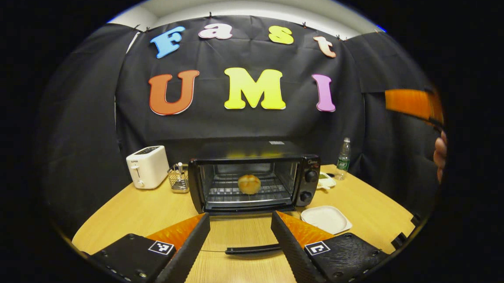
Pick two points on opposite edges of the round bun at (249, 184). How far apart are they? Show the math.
Real span ≈ 6.4 cm
Edges: (237, 184), (260, 184)
Span in the image = 260 − 237 = 23 px
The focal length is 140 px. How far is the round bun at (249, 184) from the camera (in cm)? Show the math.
Distance from the camera = focal length × real span / span in the image = 140 × 6.4 / 23 = 39.0 cm
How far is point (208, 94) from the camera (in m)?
0.64
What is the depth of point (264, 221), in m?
0.32
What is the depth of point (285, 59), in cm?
64.2
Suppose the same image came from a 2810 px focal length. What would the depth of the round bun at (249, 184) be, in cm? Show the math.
Distance from the camera = focal length × real span / span in the image = 2810 × 6.4 / 23 = 781.9 cm
